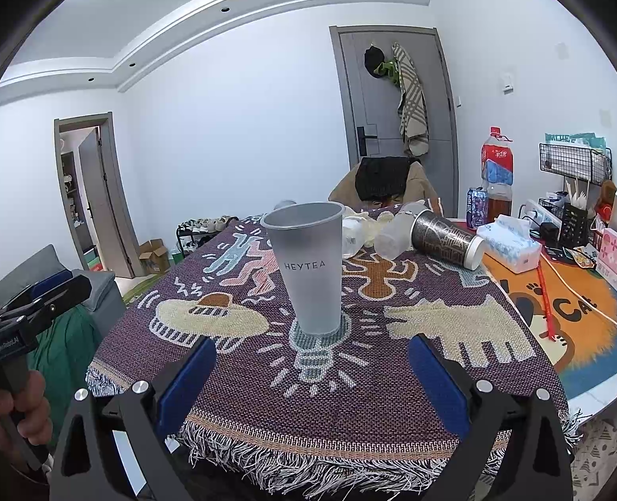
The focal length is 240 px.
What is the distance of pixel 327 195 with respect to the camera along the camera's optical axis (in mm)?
1954

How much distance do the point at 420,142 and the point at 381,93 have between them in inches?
19.47

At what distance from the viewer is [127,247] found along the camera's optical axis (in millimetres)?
2377

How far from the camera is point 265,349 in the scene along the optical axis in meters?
0.277

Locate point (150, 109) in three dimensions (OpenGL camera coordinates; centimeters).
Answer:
(-164.0, 151.0, -183.0)

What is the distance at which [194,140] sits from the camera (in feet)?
6.316

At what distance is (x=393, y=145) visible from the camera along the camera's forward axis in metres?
1.683

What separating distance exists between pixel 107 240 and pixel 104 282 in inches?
71.32

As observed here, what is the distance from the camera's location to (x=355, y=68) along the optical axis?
1.476 metres

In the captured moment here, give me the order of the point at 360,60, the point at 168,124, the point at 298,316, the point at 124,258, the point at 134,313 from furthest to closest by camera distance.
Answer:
the point at 124,258 > the point at 168,124 > the point at 360,60 > the point at 134,313 > the point at 298,316

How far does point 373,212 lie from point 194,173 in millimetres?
1994

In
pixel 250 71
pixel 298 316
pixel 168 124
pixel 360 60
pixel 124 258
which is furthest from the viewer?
pixel 124 258

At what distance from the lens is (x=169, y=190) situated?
2.181m

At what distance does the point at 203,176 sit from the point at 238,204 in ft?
1.488

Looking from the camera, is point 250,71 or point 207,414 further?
point 250,71

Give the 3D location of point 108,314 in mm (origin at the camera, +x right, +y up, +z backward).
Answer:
(-1319, -394, -1149)

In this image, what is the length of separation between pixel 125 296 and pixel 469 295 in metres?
2.881

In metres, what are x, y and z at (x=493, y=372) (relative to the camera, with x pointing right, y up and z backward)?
(0.196, -0.125, -0.176)

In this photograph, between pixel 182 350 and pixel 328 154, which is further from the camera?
pixel 328 154

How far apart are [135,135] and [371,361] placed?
2.980 metres

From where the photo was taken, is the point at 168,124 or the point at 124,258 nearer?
the point at 168,124

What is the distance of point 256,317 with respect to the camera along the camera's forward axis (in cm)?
33.7

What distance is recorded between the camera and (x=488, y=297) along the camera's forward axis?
281 mm
